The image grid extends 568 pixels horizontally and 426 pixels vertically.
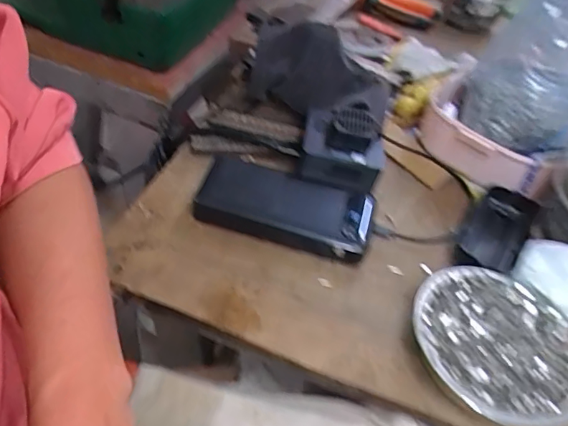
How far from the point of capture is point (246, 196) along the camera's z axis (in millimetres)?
437

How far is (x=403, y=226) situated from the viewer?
0.452m

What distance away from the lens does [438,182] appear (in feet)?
1.668

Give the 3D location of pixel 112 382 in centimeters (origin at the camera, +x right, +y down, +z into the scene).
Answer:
(-8.8, 8.7, 25.0)

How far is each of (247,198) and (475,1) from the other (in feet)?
1.577

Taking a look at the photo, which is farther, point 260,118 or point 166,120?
point 166,120

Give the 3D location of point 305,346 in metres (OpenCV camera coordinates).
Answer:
(0.016, 0.098, 0.370)

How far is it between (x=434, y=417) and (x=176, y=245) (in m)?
0.233

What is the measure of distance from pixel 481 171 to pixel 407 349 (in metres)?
0.211

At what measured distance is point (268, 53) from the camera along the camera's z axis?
0.528 meters

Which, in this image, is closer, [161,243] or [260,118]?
[161,243]

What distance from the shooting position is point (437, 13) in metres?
0.766

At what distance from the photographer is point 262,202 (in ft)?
1.427

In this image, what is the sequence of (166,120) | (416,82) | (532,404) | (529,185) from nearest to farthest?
(532,404)
(529,185)
(416,82)
(166,120)

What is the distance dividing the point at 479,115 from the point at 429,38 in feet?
0.826

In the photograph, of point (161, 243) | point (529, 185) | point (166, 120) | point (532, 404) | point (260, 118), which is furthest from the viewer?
point (166, 120)

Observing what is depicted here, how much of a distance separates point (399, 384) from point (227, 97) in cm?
35.1

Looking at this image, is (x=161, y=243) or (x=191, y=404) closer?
(x=191, y=404)

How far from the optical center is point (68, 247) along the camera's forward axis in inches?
10.93

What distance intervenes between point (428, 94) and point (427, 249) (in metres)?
0.229

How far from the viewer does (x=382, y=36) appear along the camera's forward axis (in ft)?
2.256

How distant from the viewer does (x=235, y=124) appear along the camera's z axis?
0.524 metres

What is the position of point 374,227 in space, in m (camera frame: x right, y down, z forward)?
(0.078, 0.013, 0.445)
